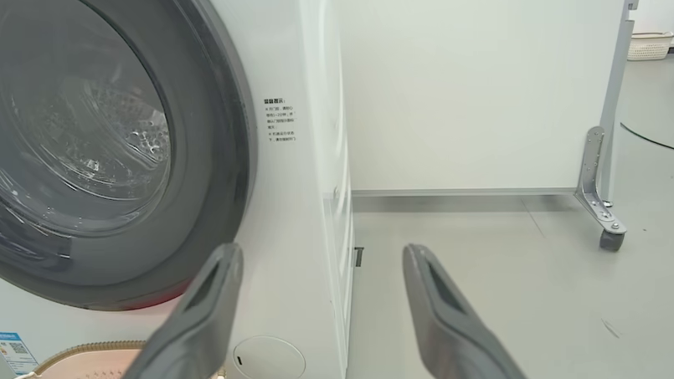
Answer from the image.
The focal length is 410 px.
| distance the door near (x=47, y=119) to pixel (x=290, y=7) | 33cm |
| sensor-to-pixel (x=211, y=185) distance | 41cm |
| line length pixel (x=527, y=104) to pixel (x=398, y=28) | 34cm |
| Euclidean distance pixel (x=211, y=185) to pixel (x=411, y=130) | 71cm |
| pixel (x=398, y=28) depth from viewpoint | 95cm |
| the door near (x=47, y=119) camera depth | 48cm |
| range to pixel (x=411, y=130) | 104cm |
| measured depth of pixel (x=396, y=322) | 78cm |
